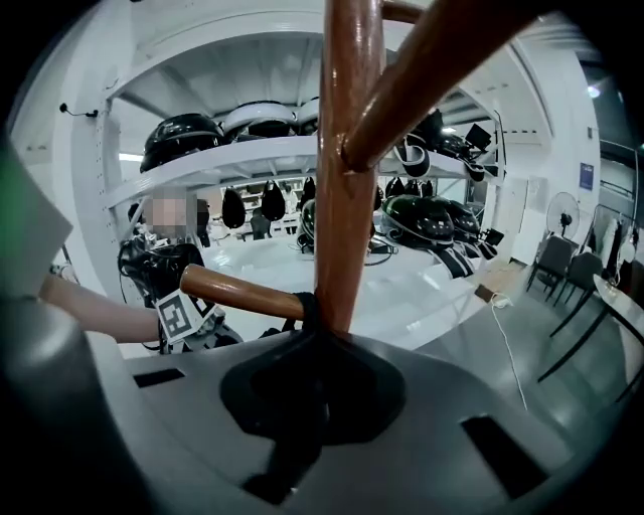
Would you say the surface at 425,170 sits under 90 centimetres away from the camera?
yep
How far away does the surface at 378,315 sit from the point where this was shot? Roughly is fine. Use a full sentence.
The distance between the lens and the surface at 378,315 is 84 centimetres.
In the actual world, the surface at 387,175 is how far from the peg at 242,293? Roughly is fine. Use a full sentence.
Between the surface at 387,175 and the peg at 242,293, the distance is 123 centimetres.
